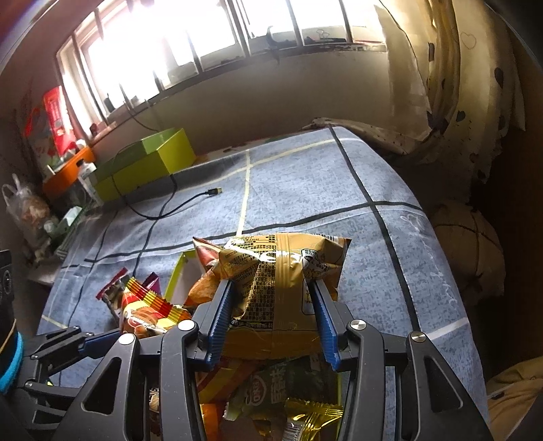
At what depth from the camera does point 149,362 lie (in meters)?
0.061

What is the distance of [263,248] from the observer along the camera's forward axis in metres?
0.115

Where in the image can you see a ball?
(468, 244)

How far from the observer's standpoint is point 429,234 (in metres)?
0.191

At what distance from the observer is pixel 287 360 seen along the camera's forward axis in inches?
4.51

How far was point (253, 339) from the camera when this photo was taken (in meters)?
0.099

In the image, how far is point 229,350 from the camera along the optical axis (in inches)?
4.08

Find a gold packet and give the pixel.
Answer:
(305, 417)

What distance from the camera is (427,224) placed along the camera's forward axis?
0.205 meters

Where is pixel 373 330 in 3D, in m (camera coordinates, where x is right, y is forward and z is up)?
(0.042, 0.072, -0.041)

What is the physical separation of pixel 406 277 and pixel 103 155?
948 mm

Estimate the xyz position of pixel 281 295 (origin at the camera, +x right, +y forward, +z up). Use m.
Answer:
(0.005, 0.098, -0.031)

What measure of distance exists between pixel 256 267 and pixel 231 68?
0.553 meters

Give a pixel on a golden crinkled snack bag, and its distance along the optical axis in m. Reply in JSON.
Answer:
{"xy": [278, 267], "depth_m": 0.103}

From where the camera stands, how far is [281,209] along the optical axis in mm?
267

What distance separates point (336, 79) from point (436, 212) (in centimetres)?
44.7

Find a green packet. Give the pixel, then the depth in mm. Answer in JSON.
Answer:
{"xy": [278, 383], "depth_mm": 107}

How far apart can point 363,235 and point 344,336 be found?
0.149 metres

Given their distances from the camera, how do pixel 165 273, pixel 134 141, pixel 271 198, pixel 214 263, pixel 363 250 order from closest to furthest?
pixel 214 263, pixel 363 250, pixel 165 273, pixel 271 198, pixel 134 141

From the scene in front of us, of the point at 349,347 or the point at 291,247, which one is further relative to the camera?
the point at 291,247

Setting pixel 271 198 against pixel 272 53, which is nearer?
pixel 271 198
